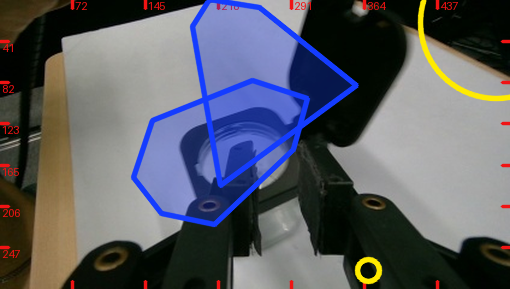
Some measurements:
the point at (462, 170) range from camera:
24.7 cm
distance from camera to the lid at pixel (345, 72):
13.9 cm
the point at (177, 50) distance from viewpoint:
40.0 cm
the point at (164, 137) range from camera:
28.7 cm
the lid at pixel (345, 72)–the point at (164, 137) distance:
21.2 cm
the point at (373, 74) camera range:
12.6 cm
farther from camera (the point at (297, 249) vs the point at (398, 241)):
the point at (297, 249)
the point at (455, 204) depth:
22.6 cm
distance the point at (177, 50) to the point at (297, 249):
33.6 cm
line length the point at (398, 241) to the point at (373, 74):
9.4 cm
